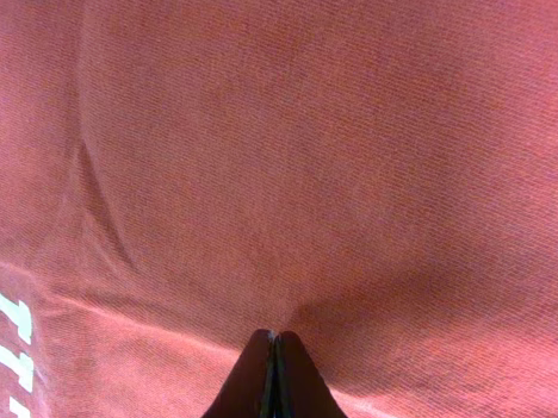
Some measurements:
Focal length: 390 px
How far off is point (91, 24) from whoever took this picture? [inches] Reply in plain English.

In this image, the depth of point (91, 24) is roughly 3.9 inches.

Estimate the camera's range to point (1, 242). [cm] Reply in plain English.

Seen from the camera, point (1, 242) lies at a depth of 12.5 centimeters.

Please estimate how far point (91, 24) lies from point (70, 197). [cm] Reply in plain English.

Going straight from point (91, 24) to point (70, 197) covers 4.8 centimeters.

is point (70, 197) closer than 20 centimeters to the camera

Yes.

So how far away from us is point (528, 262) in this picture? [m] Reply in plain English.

Looking through the camera, point (528, 262) is about 0.078 meters away.

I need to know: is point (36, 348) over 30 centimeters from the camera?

No.

